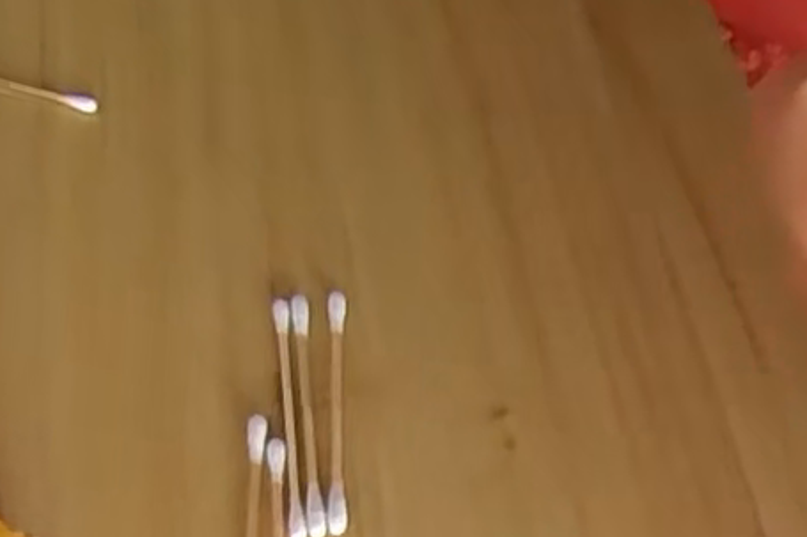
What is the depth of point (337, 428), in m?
0.307
